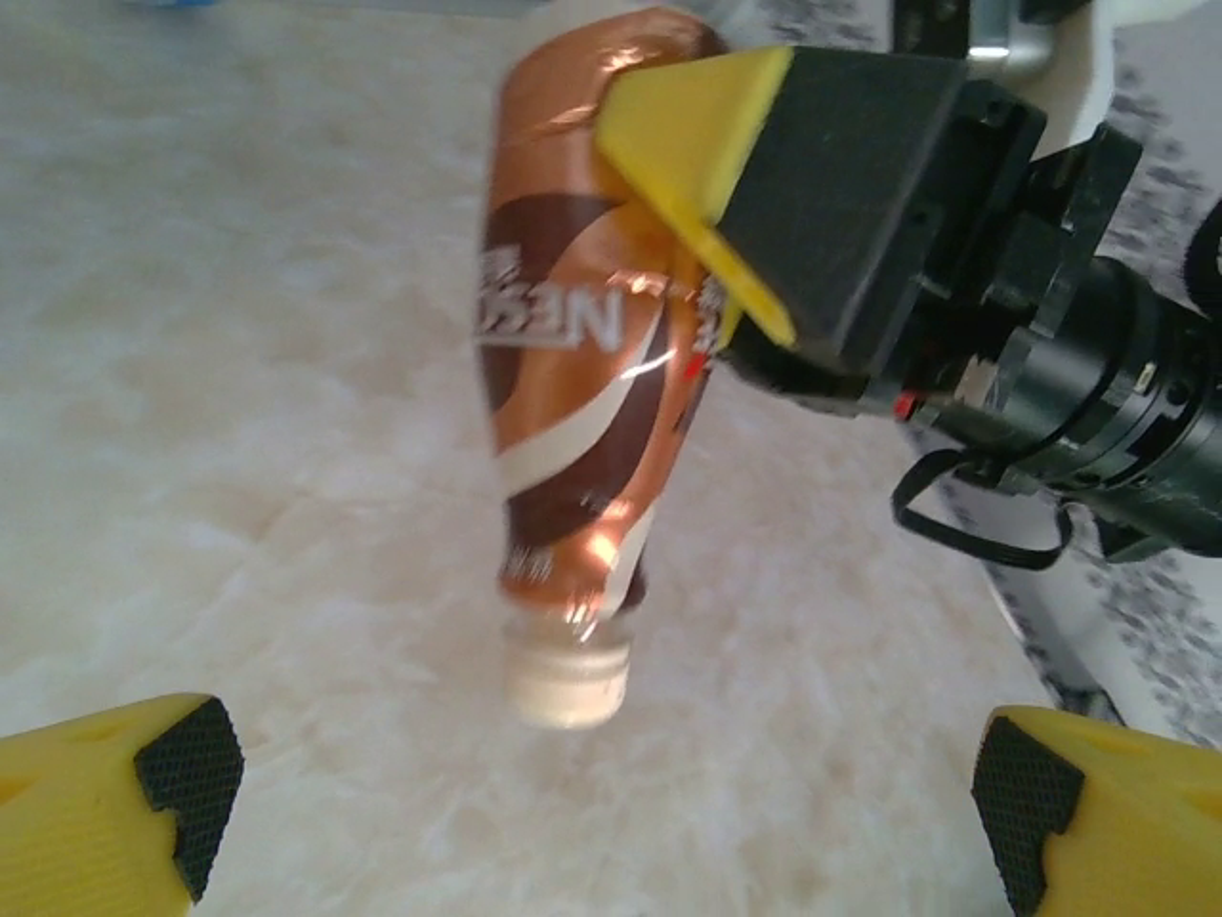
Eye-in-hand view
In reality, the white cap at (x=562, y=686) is 3 cm wide.
